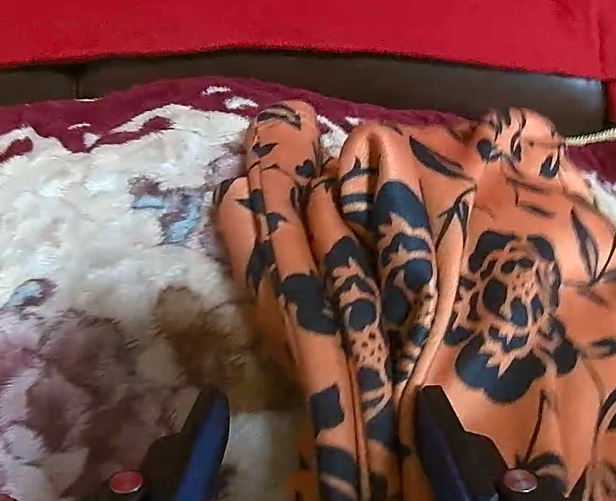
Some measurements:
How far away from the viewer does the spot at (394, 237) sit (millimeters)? 132 millimeters
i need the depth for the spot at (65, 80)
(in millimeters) 309 millimeters
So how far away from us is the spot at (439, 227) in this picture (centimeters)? 13.8 centimeters
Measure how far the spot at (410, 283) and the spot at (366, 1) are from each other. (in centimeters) 32.0 centimeters
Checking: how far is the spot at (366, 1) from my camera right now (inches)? 13.7 inches
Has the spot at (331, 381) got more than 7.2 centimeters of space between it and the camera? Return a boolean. true
